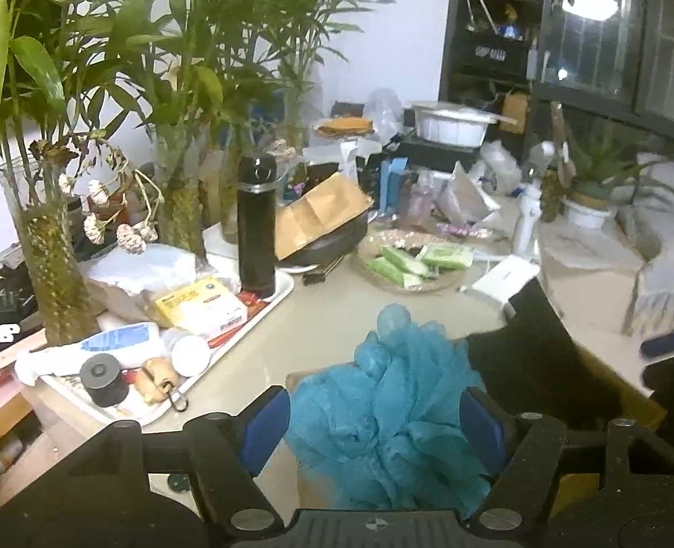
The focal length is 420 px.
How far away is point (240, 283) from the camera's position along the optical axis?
707mm

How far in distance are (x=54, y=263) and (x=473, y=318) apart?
658 mm

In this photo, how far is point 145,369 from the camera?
18.46 inches

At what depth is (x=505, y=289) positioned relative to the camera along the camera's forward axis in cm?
73.2

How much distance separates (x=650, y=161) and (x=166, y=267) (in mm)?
2115

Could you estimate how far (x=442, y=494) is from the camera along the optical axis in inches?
6.96

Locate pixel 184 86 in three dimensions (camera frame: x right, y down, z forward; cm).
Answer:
(-24.1, -29.2, 57.5)

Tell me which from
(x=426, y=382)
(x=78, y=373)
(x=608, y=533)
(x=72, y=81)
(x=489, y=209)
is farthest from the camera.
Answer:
(x=489, y=209)

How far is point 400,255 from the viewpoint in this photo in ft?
2.52

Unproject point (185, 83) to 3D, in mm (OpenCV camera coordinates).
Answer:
(-239, -295, 573)

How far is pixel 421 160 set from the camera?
110.6 centimetres

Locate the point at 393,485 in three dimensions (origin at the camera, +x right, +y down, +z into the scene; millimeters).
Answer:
(25, 97, 174)

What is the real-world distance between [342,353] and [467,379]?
0.39 meters

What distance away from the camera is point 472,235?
3.168 feet

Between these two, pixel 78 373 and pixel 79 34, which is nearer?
pixel 79 34

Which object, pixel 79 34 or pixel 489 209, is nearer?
pixel 79 34

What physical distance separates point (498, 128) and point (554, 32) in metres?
1.06

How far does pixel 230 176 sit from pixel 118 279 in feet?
1.21

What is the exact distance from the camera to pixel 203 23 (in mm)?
544

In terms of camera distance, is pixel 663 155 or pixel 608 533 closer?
pixel 608 533

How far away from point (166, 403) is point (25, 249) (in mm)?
280

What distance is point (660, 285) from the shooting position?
4.089 feet

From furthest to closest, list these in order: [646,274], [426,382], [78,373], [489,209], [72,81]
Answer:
[646,274], [489,209], [78,373], [72,81], [426,382]
